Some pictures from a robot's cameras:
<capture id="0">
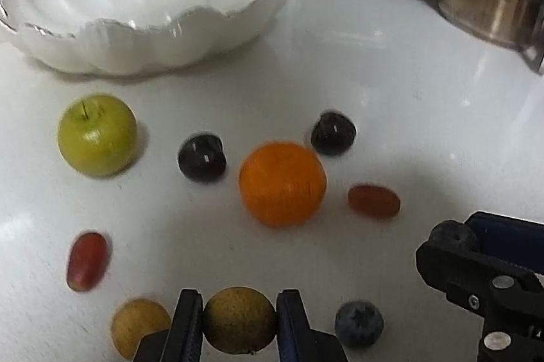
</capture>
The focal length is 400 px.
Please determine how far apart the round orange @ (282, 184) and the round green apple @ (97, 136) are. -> approximately 103 millimeters
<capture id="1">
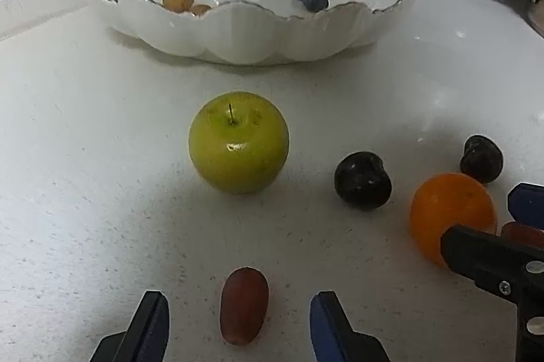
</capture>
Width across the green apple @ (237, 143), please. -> approximately 47 millimeters
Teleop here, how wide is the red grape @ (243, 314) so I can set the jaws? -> approximately 19 millimeters
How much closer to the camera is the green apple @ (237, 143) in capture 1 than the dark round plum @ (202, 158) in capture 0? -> 43 millimeters
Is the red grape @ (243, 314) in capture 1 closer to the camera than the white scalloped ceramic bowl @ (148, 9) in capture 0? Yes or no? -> yes
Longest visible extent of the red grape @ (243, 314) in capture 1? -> approximately 32 millimeters
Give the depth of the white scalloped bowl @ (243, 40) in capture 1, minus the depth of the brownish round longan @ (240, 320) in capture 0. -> 106 millimeters
